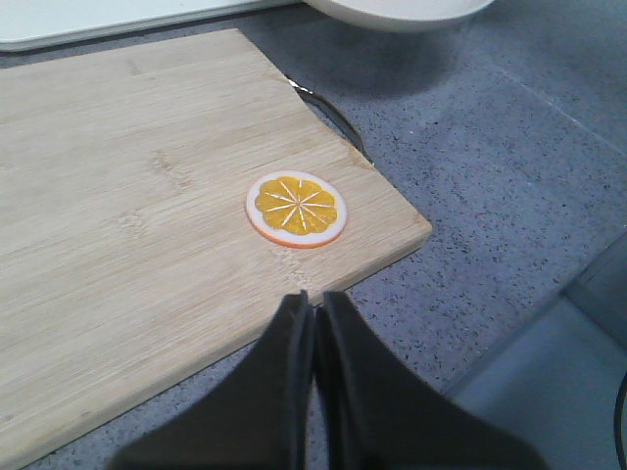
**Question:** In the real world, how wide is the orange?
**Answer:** 6 cm.

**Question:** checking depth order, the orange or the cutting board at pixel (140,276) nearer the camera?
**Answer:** The cutting board.

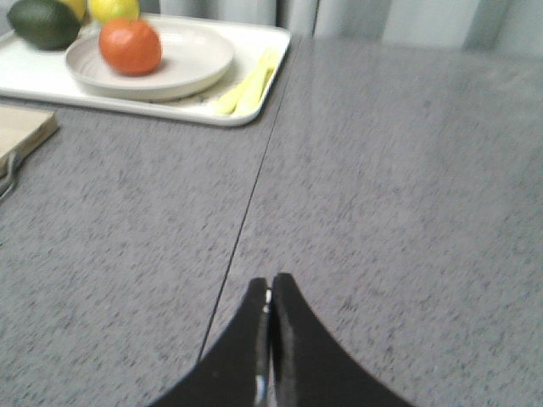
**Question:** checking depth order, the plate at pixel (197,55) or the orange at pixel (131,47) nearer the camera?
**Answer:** The orange.

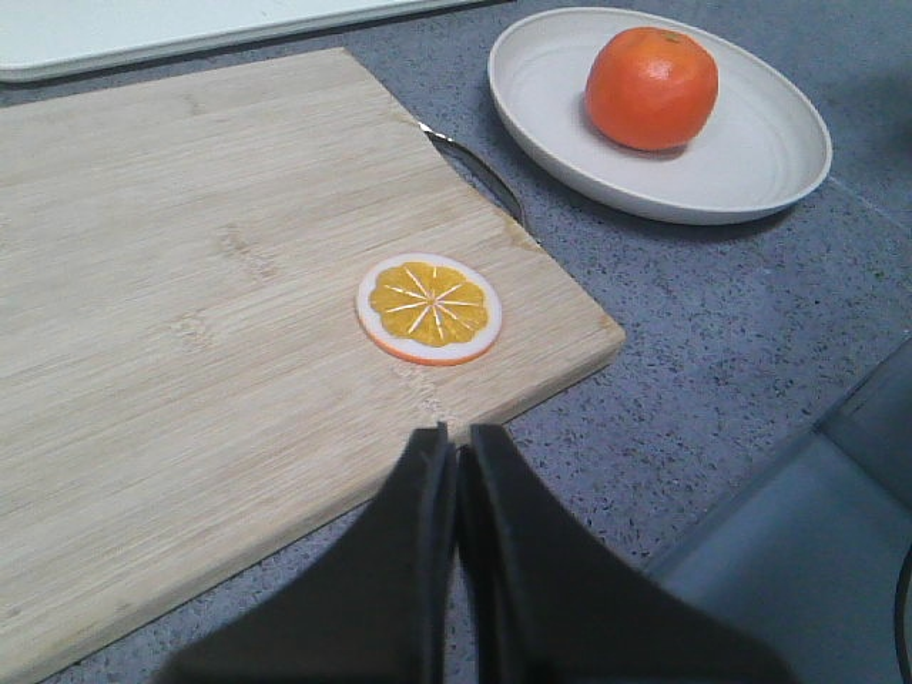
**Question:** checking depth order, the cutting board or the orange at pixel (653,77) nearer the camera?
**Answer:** The cutting board.

